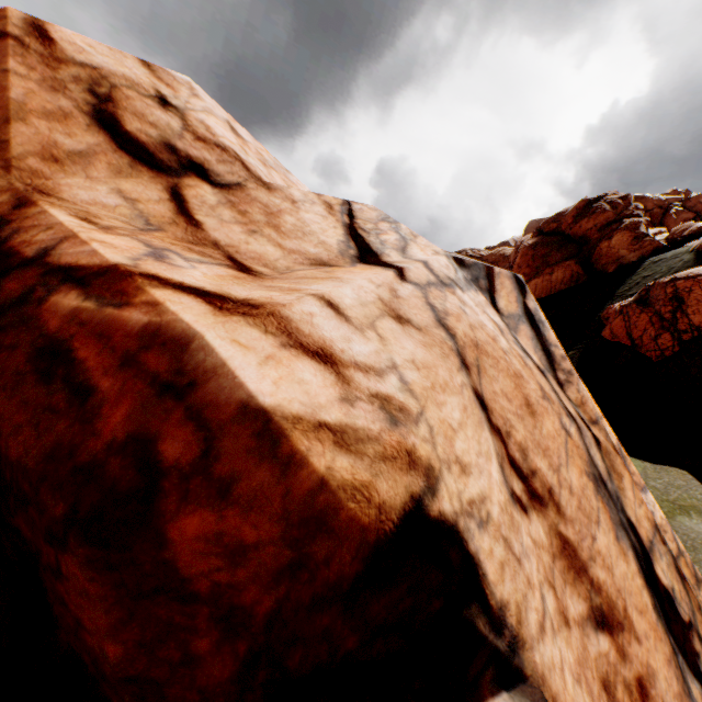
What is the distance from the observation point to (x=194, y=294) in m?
2.28

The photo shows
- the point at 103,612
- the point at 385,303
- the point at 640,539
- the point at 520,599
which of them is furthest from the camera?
the point at 640,539

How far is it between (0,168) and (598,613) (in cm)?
698

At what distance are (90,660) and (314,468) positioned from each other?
1475mm

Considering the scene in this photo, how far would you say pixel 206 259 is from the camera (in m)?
3.05

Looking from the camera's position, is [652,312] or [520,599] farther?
[652,312]

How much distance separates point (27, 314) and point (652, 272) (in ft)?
98.4

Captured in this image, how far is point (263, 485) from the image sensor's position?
170 cm

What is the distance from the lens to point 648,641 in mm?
4277

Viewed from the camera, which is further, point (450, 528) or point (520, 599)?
point (520, 599)

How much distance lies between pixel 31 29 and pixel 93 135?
110 cm

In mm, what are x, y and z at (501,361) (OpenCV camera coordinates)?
(1883, 130, 4383)

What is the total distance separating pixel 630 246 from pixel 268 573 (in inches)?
1363

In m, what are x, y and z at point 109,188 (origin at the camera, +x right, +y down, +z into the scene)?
(-2.23, -1.50, 3.23)

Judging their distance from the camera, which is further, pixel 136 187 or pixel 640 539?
pixel 640 539

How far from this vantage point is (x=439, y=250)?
5668 mm

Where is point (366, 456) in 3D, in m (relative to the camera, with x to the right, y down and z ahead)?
(0.09, 0.59, 1.96)

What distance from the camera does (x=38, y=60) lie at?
3.23m

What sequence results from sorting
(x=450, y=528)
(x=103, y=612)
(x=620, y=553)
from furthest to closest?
(x=620, y=553) > (x=450, y=528) > (x=103, y=612)

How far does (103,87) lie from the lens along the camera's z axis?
3533 mm

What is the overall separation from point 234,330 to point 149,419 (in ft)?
2.07

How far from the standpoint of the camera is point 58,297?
2.11 m

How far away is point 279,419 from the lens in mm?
1802
